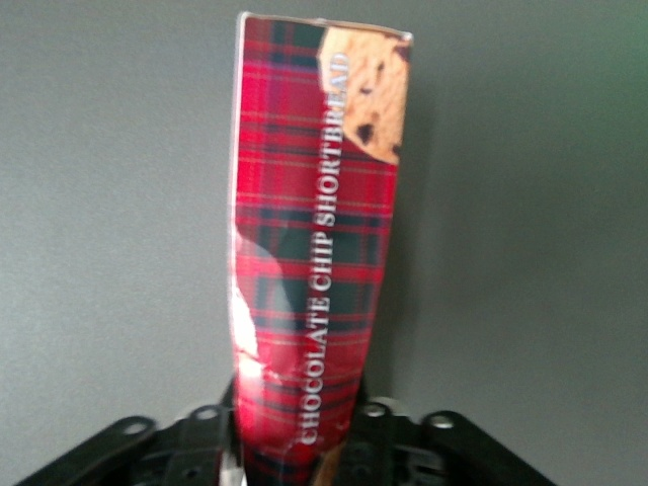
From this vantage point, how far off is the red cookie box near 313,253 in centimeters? About 9.9 cm.
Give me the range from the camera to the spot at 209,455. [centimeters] About 9.0 cm.
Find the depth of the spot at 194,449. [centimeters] About 9.3 cm.
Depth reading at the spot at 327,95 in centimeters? About 9.4 cm.
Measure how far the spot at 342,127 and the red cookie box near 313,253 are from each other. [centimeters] About 3.2 cm.
